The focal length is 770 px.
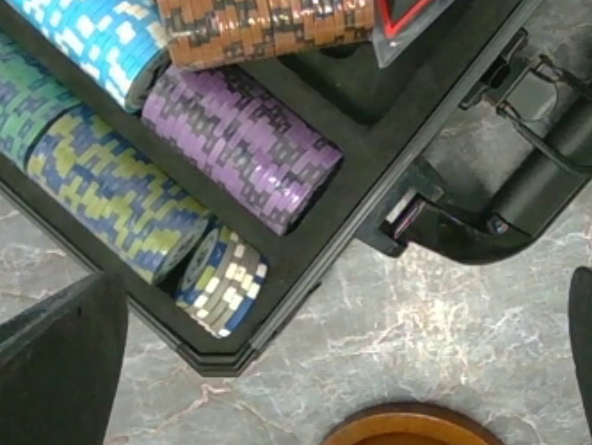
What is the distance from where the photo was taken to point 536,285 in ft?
1.04

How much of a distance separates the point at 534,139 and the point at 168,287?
6.15 inches

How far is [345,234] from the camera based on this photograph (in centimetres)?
28.4

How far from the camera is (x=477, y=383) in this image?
1.097 ft

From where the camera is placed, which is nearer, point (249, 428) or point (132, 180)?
point (132, 180)

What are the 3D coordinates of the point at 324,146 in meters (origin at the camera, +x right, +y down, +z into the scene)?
(0.011, -0.027, 0.275)

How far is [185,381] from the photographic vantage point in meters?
0.38

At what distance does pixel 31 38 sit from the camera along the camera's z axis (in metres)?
0.31

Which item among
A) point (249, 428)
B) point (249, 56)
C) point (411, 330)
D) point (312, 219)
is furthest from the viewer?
point (249, 428)

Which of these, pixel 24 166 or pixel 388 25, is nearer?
pixel 388 25

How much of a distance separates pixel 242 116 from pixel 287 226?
43 mm

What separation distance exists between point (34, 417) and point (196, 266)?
0.20m

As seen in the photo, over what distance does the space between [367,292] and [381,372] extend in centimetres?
3.8

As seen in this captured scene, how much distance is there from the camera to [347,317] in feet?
1.14

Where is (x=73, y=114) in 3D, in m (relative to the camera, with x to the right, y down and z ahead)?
(-0.085, -0.042, 0.302)

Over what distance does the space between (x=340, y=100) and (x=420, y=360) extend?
0.13 m

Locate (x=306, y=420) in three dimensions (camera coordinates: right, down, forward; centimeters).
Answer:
(0.6, 9.3, 36.5)

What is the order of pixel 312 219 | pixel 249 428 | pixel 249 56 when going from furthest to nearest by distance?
pixel 249 428 > pixel 312 219 > pixel 249 56

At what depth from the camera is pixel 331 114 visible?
0.907 ft

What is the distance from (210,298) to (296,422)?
0.10m

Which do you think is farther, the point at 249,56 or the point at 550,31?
the point at 550,31

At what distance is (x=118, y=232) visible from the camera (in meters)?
0.30

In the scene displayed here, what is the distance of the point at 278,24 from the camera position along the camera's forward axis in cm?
24.6
